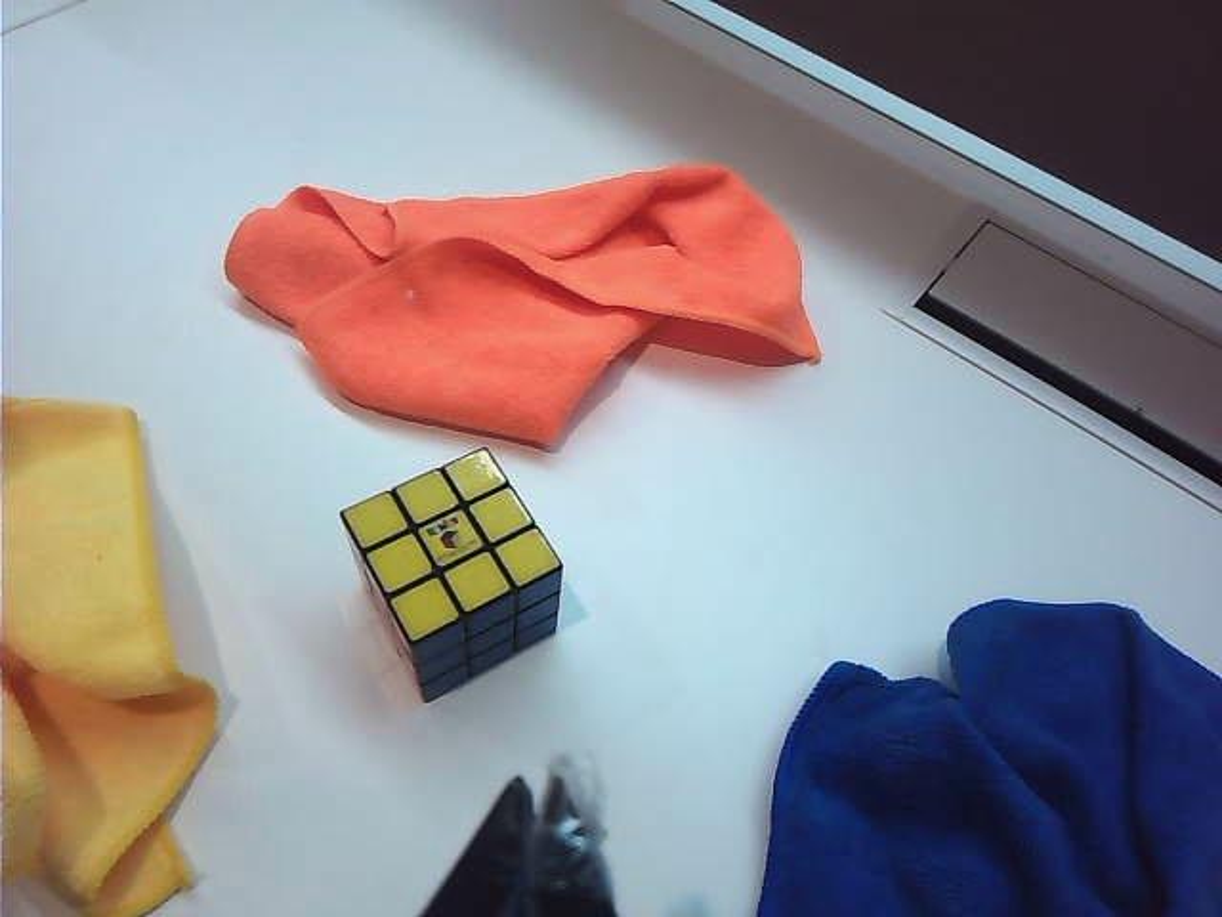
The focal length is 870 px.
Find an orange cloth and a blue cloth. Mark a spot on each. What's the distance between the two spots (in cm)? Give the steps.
Orange cloth: pixel (472, 314), depth ≈ 41.3 cm
Blue cloth: pixel (1054, 788), depth ≈ 30.7 cm
Gap across the image ≈ 28.9 cm
Depth gap = 41.3 - 30.7 = 10.6 cm
Total distance = √(gap across the image² + depth gap²) = √(28.9² + 10.6²) = 30.8 cm
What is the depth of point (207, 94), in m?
0.504
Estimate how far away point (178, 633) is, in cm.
33.0
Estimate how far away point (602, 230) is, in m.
0.455
